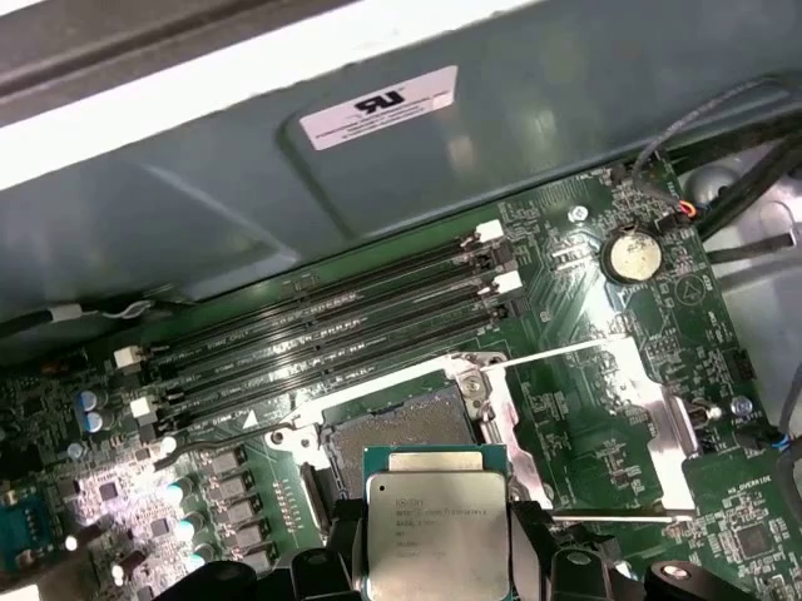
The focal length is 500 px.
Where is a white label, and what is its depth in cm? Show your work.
Pixel: (410, 99)
Edges: (308, 134), (455, 83)
Apparent size = √((455 - 308)² + (134 - 83)²) = 156 px
Actual size ≈ 3.0 cm
Depth = focal length × actual size / apparent size = 500 × 3.0 / 156 = 9.6 cm
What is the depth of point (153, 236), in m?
0.124
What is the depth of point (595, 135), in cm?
16.5
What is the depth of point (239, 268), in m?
0.184
